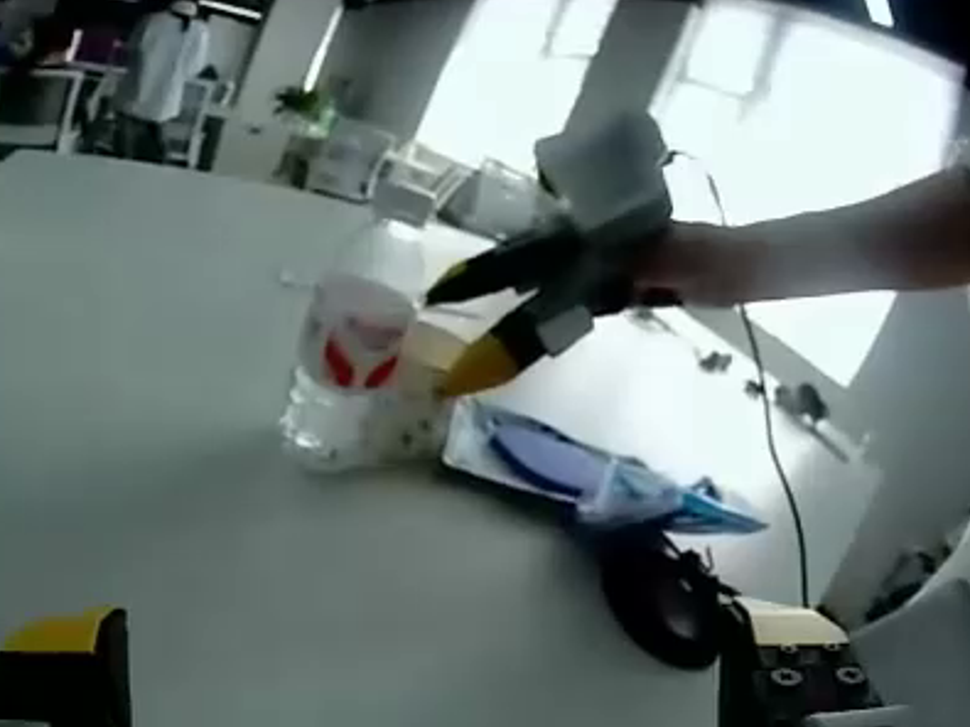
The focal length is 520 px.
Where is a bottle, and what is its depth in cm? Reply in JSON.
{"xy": [362, 315], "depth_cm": 27.0}
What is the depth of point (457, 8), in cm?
405.7
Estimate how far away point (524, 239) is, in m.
0.35
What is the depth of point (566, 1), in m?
3.12
